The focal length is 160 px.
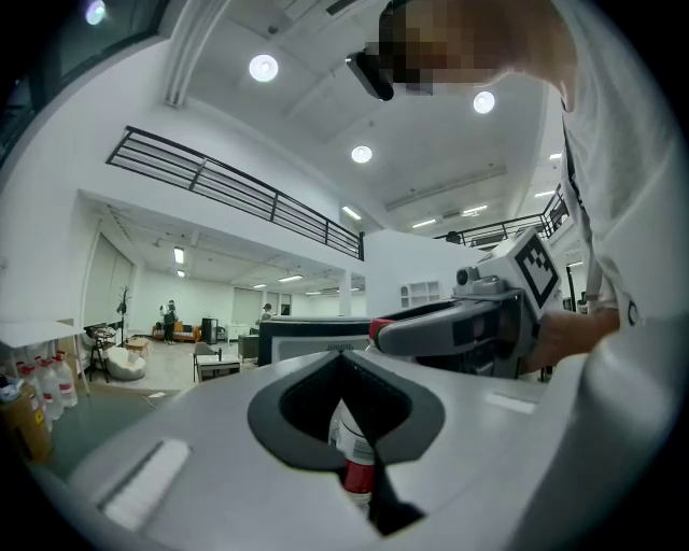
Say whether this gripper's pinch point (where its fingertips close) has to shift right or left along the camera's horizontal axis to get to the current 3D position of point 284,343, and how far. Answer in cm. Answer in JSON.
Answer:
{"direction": "left", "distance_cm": 10.1}

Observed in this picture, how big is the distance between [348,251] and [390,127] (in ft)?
12.87

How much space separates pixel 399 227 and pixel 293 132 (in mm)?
6545

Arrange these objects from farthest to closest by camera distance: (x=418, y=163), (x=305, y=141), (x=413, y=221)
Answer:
(x=413, y=221), (x=418, y=163), (x=305, y=141)

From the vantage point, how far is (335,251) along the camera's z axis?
4.18 metres

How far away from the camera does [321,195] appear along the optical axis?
4.52 metres

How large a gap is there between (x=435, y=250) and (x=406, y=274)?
99.1cm

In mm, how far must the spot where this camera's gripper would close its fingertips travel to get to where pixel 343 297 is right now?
4151

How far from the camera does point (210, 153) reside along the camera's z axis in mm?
2114

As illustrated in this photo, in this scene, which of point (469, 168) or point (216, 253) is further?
point (469, 168)

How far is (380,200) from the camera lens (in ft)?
21.95

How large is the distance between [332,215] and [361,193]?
2019 mm

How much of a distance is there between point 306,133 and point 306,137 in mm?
96

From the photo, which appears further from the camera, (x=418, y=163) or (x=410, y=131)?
(x=418, y=163)

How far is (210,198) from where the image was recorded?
203.6 centimetres

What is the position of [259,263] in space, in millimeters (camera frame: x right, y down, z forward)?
(-2067, -221, 4011)

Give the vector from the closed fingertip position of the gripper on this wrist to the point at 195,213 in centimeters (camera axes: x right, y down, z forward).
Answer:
(-208.3, -89.4, 171.1)

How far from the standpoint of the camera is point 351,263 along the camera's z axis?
183.23 inches

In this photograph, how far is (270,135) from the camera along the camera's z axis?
3.03 meters

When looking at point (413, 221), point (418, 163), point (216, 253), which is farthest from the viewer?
point (413, 221)

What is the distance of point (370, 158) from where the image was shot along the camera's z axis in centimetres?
467.2

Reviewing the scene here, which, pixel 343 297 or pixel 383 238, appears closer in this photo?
pixel 343 297

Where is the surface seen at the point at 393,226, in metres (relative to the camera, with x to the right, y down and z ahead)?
(2.680, -2.220, 7.596)

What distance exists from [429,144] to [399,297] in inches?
189.26

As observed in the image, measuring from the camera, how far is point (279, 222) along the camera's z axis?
3221 mm

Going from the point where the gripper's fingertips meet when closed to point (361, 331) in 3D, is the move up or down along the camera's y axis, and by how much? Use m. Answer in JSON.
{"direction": "down", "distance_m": 0.063}

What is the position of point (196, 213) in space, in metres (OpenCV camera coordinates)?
(-2.066, -0.843, 1.834)
